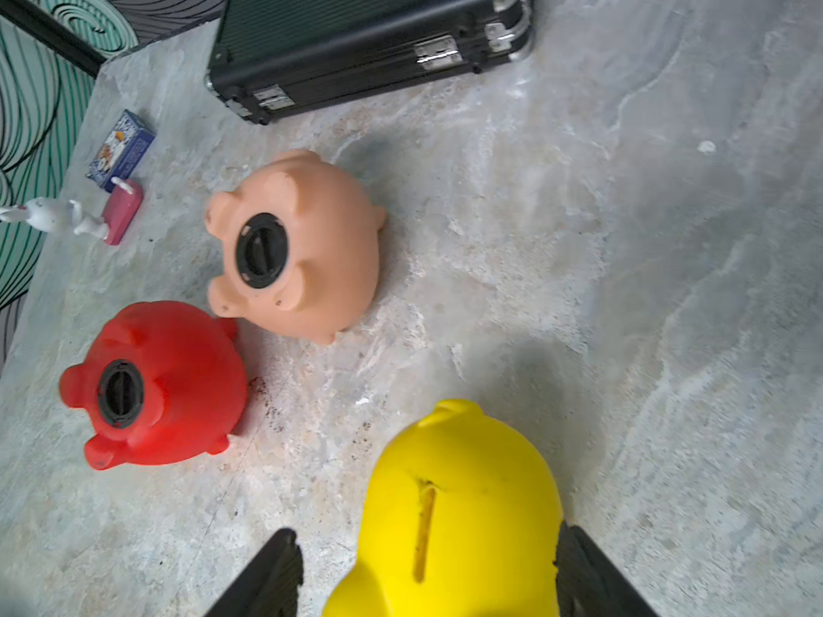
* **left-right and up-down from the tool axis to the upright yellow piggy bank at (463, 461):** Right by 2 centimetres, then down by 5 centimetres
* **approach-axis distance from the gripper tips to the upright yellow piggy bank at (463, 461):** 7 centimetres
